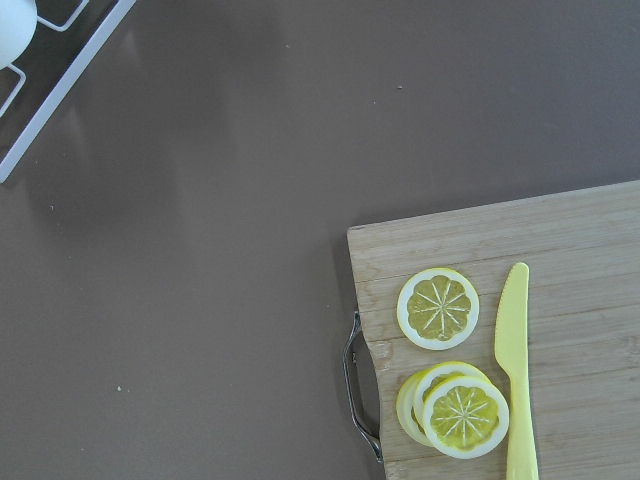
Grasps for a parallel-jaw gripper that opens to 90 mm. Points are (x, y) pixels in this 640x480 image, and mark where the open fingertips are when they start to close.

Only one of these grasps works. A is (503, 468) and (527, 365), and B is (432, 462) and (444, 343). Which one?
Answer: B

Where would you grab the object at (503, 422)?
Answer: [[394, 439], [503, 372]]

